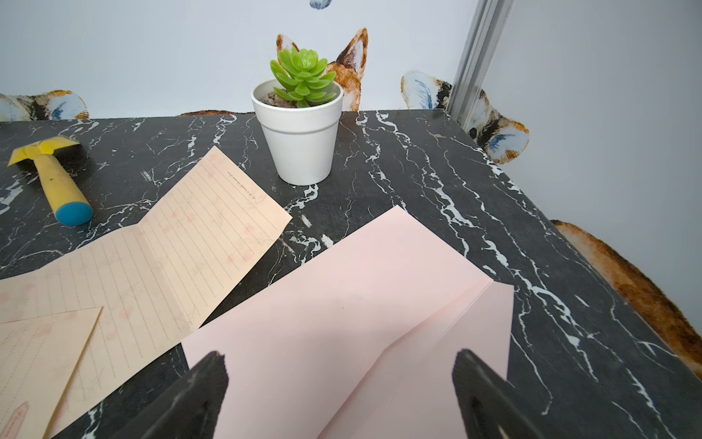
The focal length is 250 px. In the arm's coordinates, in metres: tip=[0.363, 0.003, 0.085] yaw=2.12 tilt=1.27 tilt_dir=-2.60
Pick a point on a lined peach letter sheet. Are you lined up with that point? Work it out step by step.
Lined peach letter sheet: pixel (159, 271)
Going straight down, the gripper lands at: (339, 408)
Offset right in the image ≈ -0.150 m
Offset up in the image ≈ 0.085 m
Image right, in the arm's axes = (cos(yaw), sin(yaw)) = (cos(2.12), sin(2.12)) = (-0.522, 0.853)
Image up, in the arm's axes = (-sin(yaw), cos(yaw)) = (-0.853, -0.522)
Move = offset right × image right + offset up × image up = -0.150 × (-0.522, 0.853) + 0.085 × (-0.853, -0.522) = (0.006, -0.172) m
Target = tip + move = (0.363, 0.003) + (0.006, -0.172) = (0.369, -0.169) m
Distance to move = √(0.006² + (-0.172)²) = 0.172 m
Lined up (within 0.02 m)? 0.172 ≥ 0.02, so no
